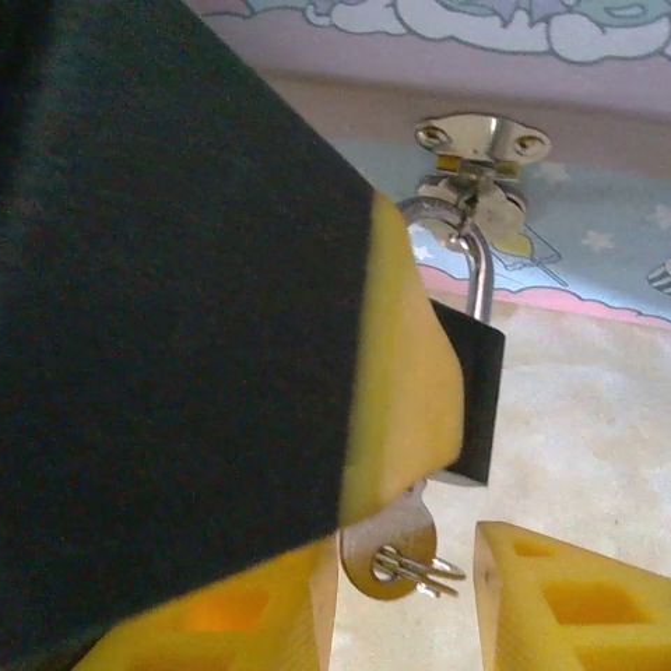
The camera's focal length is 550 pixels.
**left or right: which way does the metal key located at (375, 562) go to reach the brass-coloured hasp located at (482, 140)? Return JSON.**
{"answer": "right"}

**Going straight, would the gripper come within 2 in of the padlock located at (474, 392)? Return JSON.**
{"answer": true}

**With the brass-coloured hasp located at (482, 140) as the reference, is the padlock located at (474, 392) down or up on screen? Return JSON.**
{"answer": "down"}

